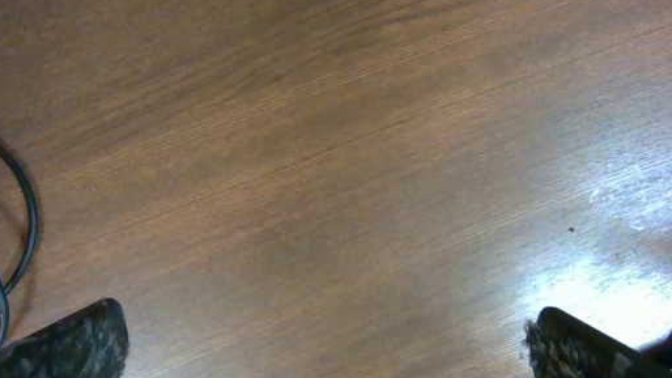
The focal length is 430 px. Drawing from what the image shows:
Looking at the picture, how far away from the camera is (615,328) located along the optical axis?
1.154ft

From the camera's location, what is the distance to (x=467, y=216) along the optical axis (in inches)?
13.15

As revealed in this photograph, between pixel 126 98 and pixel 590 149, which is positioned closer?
pixel 126 98

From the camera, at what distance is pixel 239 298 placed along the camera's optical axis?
12.86 inches

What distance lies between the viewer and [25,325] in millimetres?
316

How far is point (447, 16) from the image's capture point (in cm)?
32.1

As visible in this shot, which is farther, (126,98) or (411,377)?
(411,377)

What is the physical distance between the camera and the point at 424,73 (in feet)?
1.059

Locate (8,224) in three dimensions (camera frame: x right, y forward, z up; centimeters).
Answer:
(-24.0, 31.0, -2.6)

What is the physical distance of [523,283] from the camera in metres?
0.342

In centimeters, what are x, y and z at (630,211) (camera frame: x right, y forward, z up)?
(24.1, 34.4, -1.8)

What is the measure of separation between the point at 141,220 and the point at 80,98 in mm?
99

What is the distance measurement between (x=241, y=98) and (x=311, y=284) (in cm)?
15.1

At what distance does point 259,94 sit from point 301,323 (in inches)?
6.99

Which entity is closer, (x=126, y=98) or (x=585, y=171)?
(x=126, y=98)

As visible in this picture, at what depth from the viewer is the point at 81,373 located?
0.259 feet

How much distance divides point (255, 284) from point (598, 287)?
277mm

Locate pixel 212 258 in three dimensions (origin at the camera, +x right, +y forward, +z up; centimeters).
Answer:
(-9.3, 32.3, -5.2)

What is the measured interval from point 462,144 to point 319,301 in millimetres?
164

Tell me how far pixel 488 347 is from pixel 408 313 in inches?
2.86

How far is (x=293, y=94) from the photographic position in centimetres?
31.7
